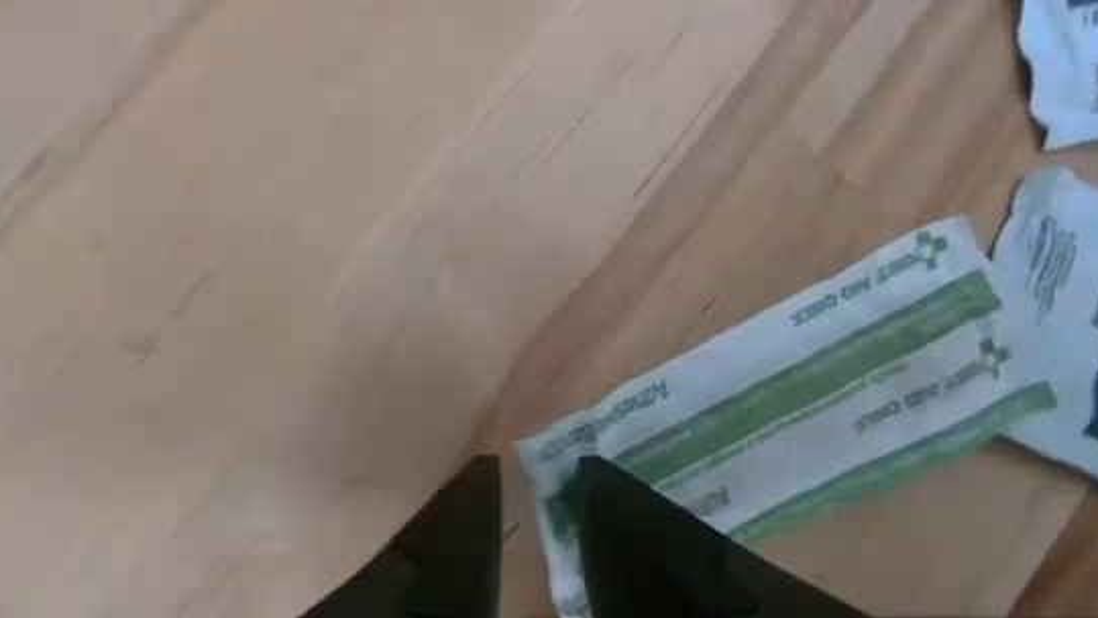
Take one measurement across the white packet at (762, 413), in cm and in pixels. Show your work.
Actual size ≈ 3.3 cm
Edges: (722, 334), (813, 515)
Size in the image = √((813 − 722)² + (515 − 334)²) = 203 px
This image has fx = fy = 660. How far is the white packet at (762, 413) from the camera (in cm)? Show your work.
Distance = focal length × actual size ÷ size in the image = 660 × 3.3 ÷ 203 = 10.7 cm
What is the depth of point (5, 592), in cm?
9.2
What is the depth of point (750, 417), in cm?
10.4
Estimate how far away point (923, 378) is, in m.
0.107
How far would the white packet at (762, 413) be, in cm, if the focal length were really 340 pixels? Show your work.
Distance = focal length × actual size ÷ size in the image = 340 × 3.3 ÷ 203 = 5.5 cm
